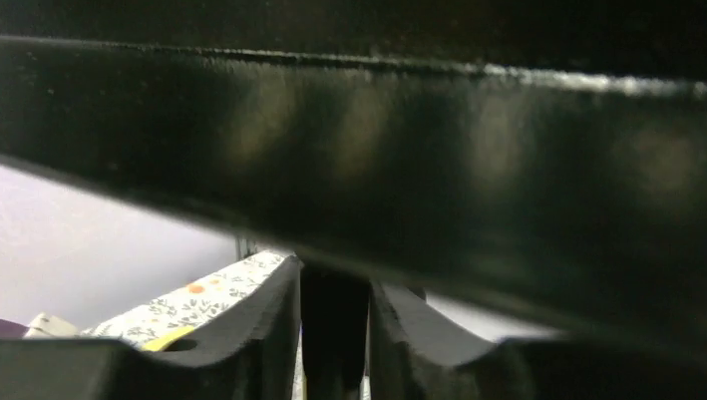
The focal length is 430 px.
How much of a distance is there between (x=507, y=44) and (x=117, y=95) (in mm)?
60

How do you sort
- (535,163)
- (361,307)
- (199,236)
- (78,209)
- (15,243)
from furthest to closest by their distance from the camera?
(199,236) > (78,209) > (15,243) > (361,307) > (535,163)

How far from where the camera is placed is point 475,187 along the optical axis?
0.056m

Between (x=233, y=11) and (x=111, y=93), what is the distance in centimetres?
2.5

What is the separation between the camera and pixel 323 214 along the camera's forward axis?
0.059 metres

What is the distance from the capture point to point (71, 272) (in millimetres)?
661

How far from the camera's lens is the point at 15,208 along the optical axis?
22.89 inches

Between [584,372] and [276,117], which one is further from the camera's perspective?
[276,117]

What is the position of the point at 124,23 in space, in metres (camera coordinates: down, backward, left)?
(-0.030, -0.072, 0.039)

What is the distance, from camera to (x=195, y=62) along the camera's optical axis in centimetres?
6.8

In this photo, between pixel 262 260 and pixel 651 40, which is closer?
pixel 651 40

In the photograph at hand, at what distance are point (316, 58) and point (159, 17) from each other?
0.030 m

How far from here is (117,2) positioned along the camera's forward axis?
0.240 ft

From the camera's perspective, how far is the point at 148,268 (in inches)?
30.21

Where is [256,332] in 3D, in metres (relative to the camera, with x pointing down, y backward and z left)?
(0.025, -0.080, 0.018)

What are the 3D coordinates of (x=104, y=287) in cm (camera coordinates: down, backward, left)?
(15.0, -71.0, 42.7)

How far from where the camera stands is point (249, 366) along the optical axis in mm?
60

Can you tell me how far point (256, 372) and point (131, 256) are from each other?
0.774 meters

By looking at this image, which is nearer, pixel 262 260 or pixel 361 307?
pixel 361 307

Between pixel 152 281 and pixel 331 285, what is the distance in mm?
768

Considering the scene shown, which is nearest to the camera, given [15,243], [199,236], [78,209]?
[15,243]

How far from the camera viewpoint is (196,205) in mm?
63
